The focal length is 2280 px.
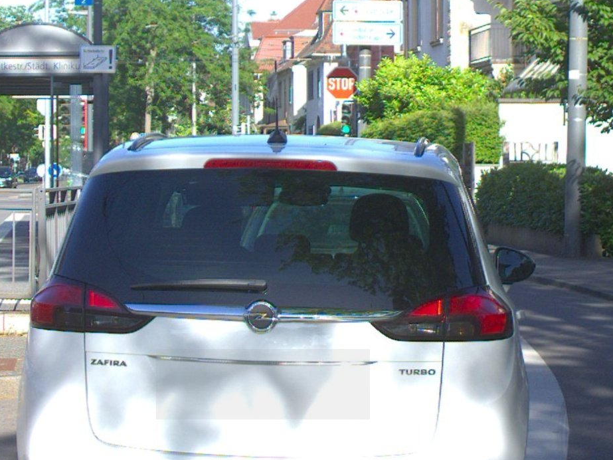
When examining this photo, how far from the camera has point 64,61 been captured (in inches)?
1227

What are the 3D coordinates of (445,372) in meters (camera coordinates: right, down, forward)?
(0.45, 0.46, 7.50)

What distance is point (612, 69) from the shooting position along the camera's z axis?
3570 cm

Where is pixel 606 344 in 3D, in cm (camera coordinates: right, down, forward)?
(261, 99, 2003)

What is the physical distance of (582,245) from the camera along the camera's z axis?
36610mm

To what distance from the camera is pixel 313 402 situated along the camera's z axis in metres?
7.41

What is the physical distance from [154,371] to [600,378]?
31.6 feet

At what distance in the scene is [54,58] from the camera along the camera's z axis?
31236 millimetres

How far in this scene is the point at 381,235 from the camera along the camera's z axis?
7630 mm

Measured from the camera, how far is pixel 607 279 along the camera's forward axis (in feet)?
94.9

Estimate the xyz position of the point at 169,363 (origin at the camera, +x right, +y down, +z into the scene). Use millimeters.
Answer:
(-455, 444, 7575)

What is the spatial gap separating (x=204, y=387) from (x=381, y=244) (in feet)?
2.50

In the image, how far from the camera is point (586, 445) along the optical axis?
12.8 meters

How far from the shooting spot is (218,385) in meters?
7.62
